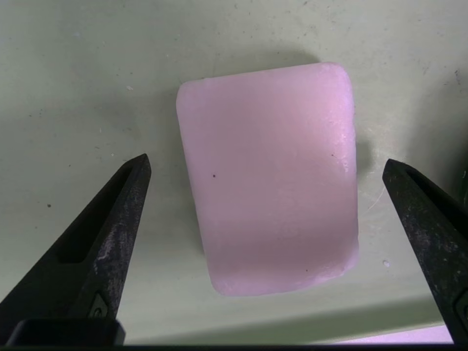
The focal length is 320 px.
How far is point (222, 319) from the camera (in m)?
0.16
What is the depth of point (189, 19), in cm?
11.9
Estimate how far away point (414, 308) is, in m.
0.16
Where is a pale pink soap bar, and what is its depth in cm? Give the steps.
Pixel: (271, 180)
Edge pixels: (260, 70), (290, 290)
Size in pixels = √((290 − 260)² + (290 − 70)²) = 222 px
Actual size ≈ 8.2 cm
Distance from the camera = focal length × actual size / size in pixels = 320 × 8.2 / 222 = 11.8 cm
